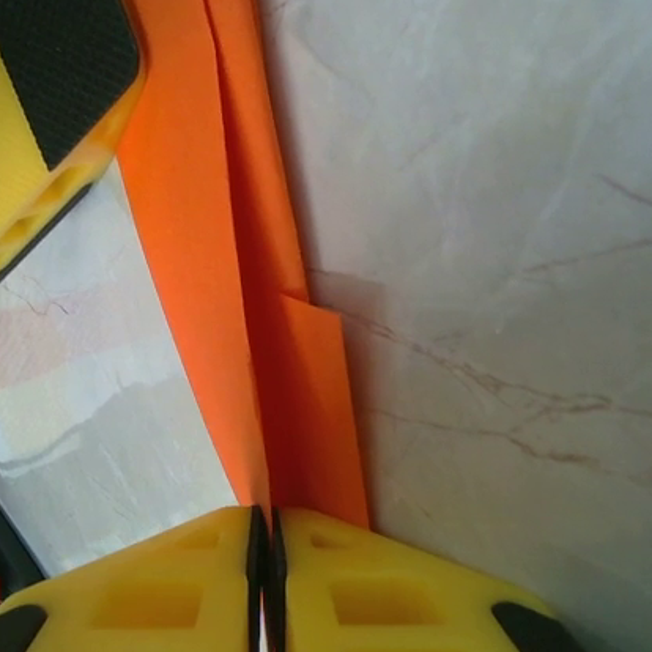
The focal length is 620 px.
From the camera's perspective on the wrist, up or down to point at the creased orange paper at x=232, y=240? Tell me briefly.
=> Needs to go up.
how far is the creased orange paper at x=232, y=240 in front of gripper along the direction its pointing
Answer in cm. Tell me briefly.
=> 0.9 centimeters ahead.
